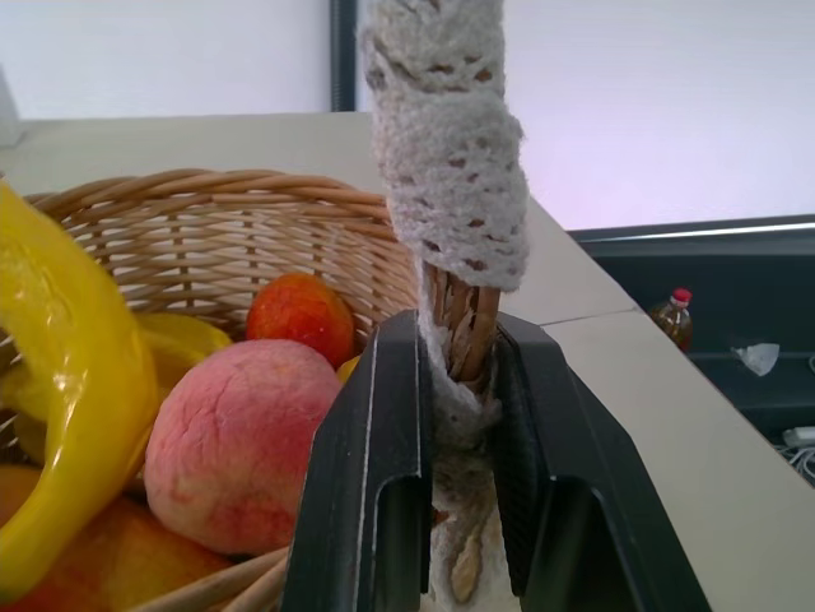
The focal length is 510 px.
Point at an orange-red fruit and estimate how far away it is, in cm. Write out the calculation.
Location: (296, 309)
Edge pixels: (255, 298), (353, 331)
Span in pixels = sqrt((353 - 255)^2 + (331 - 298)^2) = 103 px
Real span: about 4.4 cm
Distance = focal length * real span / span in pixels = 510 * 4.4 / 103 = 21.8 cm
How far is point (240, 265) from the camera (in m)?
0.24
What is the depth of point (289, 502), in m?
0.14
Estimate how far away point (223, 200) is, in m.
0.22
